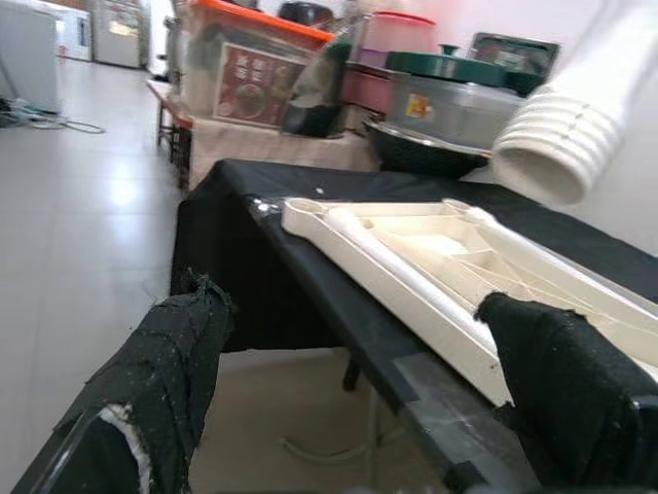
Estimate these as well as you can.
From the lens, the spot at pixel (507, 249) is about six hundred twenty-seven millimetres away.
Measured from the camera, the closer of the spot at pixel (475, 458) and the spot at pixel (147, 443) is the spot at pixel (147, 443).
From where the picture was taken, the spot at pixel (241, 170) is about seven hundred thirty-five millimetres away.
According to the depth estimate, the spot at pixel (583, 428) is sixty-nine millimetres from the camera.
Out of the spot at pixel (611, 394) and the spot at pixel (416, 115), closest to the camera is the spot at pixel (611, 394).
